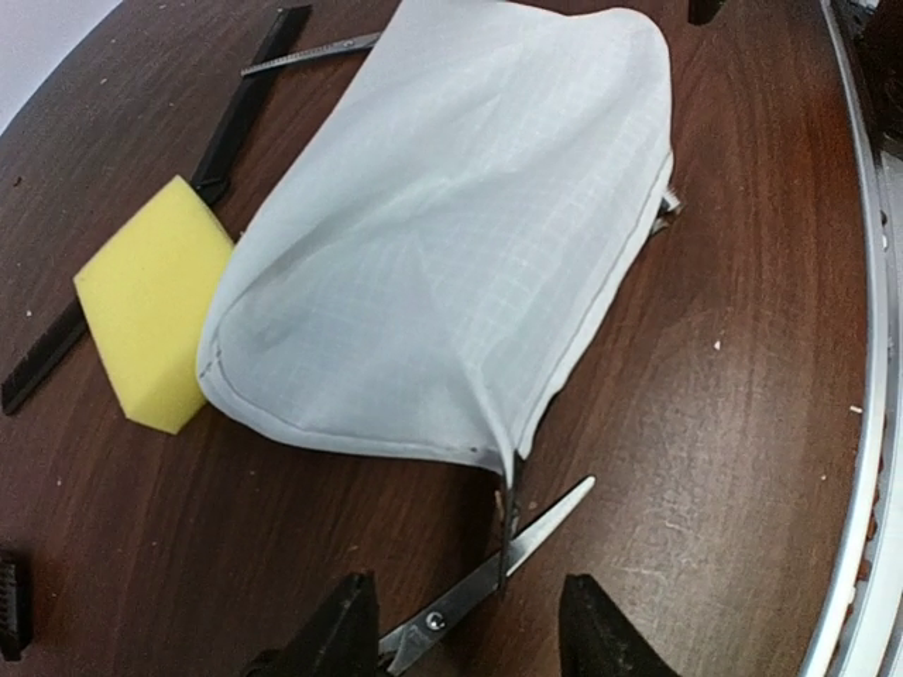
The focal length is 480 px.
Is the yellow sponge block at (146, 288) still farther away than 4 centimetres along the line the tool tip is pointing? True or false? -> true
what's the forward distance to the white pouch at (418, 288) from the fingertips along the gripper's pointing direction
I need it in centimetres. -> Around 5.0 centimetres to go.
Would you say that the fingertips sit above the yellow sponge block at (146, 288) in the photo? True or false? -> False.
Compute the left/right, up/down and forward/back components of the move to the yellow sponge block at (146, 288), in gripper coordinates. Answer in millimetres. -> Go 124 millimetres left, 46 millimetres up and 86 millimetres forward.
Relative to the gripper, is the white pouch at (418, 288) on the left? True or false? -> true
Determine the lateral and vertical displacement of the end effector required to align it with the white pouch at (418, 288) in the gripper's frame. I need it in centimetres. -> To line the gripper up with the white pouch at (418, 288) in its own frame, it should move 1.3 centimetres left and 5.3 centimetres up.
